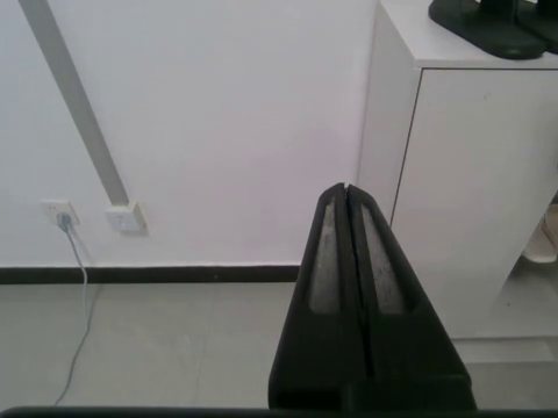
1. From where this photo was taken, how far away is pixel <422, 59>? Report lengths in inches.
That's 17.4 in.
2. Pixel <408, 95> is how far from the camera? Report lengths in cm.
I'd say 47.6 cm.
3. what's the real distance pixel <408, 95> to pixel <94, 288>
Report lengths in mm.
~1097 mm
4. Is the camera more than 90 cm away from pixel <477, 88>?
No.
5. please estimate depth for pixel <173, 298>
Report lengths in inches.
The depth is 45.6 in.
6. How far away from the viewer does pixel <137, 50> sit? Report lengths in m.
I'd estimate 0.753 m.
